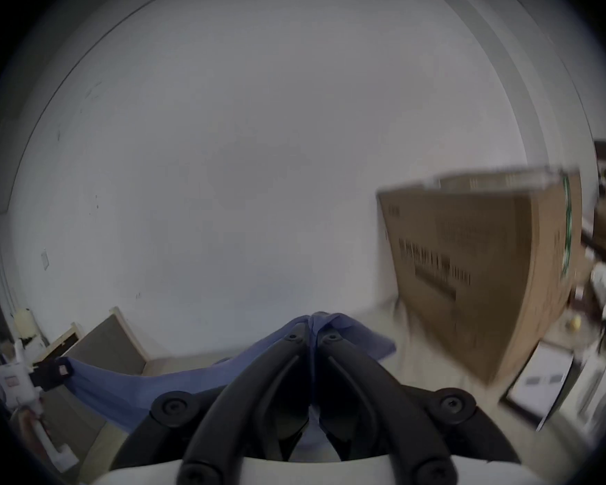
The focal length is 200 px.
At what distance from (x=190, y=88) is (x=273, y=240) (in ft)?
2.602

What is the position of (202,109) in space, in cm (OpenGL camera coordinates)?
(-42.4, 55.0, -63.1)

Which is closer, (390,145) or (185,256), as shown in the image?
(390,145)

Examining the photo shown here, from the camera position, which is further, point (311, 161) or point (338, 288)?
point (338, 288)

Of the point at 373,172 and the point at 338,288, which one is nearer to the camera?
the point at 373,172

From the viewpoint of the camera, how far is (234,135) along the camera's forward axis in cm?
66.5

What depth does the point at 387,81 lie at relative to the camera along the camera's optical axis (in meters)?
0.622

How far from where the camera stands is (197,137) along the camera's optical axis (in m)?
0.658

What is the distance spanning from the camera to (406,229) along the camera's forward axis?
59.4 cm

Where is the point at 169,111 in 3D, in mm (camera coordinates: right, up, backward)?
(-601, 579, -619)

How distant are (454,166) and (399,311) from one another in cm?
72.3

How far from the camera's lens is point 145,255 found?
751 mm

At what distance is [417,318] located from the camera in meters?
0.638

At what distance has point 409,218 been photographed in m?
0.556

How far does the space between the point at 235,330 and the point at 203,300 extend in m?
0.210

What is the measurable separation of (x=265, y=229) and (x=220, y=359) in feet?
2.113

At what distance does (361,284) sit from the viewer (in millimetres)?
808

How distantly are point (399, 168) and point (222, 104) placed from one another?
2.551ft

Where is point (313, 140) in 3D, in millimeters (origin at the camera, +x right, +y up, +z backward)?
(38, 386, -681)

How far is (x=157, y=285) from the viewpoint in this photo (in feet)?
2.579

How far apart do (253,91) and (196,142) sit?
30.7cm
